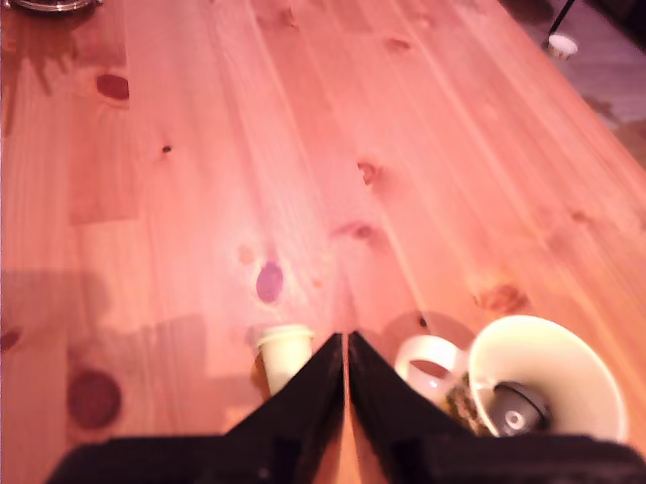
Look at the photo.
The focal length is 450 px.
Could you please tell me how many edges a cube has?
Twelve edges

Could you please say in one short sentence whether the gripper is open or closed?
The gripper looks closed, with its fingertips together.

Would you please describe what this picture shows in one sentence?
A dark gripper reaches over a knotty wooden table, with a small pale cup-like item in front of it and a large pale cup with a dark object inside to the right.

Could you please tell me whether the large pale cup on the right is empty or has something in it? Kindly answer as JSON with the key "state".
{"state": "has something in it"}

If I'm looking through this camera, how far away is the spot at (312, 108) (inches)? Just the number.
17.6

